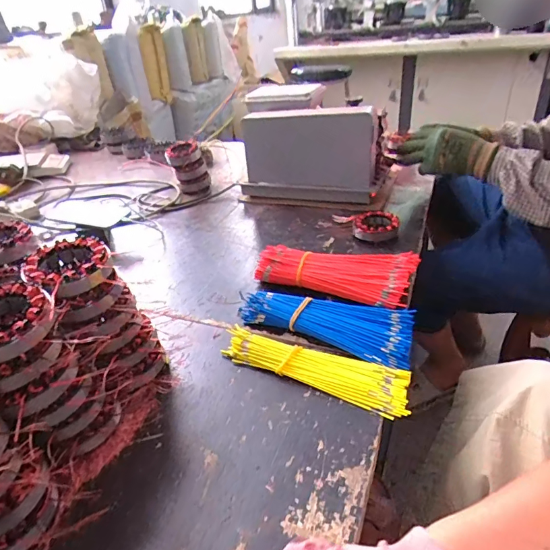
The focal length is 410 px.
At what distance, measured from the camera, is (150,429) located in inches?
18.88

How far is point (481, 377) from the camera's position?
60.2cm

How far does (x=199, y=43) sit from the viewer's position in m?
2.30

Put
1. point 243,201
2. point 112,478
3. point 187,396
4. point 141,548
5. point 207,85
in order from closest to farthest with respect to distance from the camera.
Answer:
point 141,548 < point 112,478 < point 187,396 < point 243,201 < point 207,85

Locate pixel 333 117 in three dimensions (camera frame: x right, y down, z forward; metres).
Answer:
(0.116, -0.314, 0.826)

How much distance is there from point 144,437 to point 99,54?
1.74m

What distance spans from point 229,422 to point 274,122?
0.64 metres

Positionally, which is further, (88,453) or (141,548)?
(88,453)

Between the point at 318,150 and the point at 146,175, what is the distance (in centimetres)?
56.6

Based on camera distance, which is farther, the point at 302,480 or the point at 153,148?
the point at 153,148

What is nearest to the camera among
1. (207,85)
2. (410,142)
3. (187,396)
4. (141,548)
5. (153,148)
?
(141,548)

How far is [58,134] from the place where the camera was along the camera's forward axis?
147.7 cm

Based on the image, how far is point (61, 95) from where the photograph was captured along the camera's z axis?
1.55 m

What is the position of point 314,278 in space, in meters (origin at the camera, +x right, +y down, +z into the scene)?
(0.062, 0.006, 0.646)

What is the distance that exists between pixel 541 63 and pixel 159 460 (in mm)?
2753

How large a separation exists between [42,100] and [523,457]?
5.722 ft

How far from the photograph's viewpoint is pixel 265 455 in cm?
43.6

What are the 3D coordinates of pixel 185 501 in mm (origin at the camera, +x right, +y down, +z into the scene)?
(-89, 223, 408)

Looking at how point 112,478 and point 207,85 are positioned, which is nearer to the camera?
point 112,478

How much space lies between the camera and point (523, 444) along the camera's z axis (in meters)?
0.48

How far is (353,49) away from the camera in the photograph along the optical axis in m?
2.35

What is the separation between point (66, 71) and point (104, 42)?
0.41 m

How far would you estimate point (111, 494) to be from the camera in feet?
1.36
